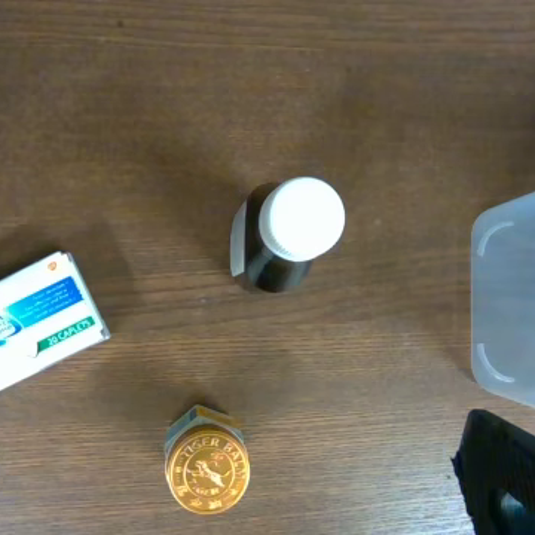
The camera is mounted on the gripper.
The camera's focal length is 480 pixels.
Question: To grasp the white cap at x=303, y=208, what opening width is needed?
(a) 1.5 centimetres (b) 3.2 centimetres
Answer: (b)

Question: How far is the box at x=23, y=324 from me, looking through this camera?
(a) 24.3 centimetres (b) 43.9 centimetres
Answer: (a)

